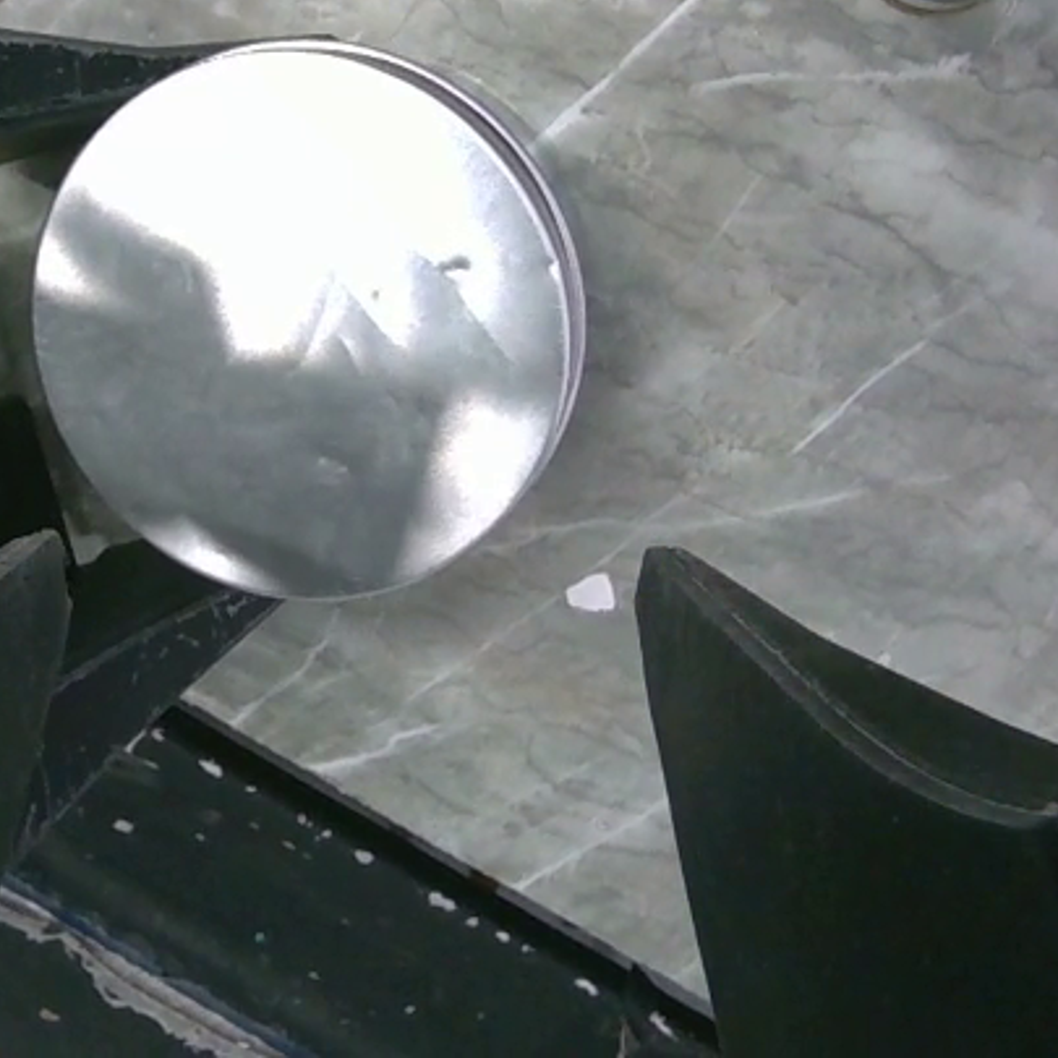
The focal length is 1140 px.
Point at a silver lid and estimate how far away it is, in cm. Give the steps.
Position in the image: (309, 293)
Endpoints: (308, 43), (308, 596)
Size in the image = 596 − 43 = 553 px
True size ≈ 8.2 cm
Distance = focal length × true size / size in the image = 1140 × 8.2 / 553 = 16.9 cm
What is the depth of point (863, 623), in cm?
22.5
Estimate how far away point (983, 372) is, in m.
0.21
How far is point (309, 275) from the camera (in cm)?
16.1
